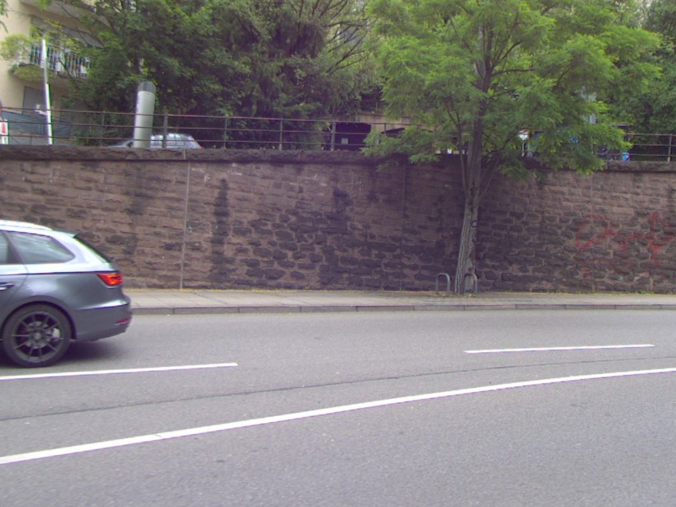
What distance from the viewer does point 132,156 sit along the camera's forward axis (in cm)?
1453

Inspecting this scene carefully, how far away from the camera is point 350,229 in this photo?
54.2 feet

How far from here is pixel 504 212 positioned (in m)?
17.9

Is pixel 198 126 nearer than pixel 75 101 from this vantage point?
Yes

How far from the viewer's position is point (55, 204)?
13.7 m

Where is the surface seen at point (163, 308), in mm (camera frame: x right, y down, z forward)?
(-2942, 893, 10455)

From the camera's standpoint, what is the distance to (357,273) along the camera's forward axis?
16430 mm

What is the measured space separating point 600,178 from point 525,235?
3.02 meters

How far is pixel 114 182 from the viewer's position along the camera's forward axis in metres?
14.3

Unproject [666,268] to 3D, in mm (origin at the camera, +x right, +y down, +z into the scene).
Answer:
(9537, 415, 18576)

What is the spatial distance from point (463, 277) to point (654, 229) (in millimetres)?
6195

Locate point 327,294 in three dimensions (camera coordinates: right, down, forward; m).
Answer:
(-0.24, 0.83, 13.01)

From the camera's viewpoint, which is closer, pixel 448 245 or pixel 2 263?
pixel 2 263

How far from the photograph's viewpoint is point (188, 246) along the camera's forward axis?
1490cm

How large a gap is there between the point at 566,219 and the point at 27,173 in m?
14.2

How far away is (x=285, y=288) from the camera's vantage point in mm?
14692

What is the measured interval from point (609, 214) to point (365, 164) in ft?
24.4

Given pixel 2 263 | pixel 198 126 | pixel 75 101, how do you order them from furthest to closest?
pixel 75 101 > pixel 198 126 > pixel 2 263

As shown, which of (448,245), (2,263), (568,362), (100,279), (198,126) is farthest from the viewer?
(198,126)

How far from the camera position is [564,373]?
683 centimetres

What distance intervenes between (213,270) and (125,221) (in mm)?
2319

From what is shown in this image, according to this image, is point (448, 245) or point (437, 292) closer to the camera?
point (437, 292)

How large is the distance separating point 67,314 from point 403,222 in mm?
11557
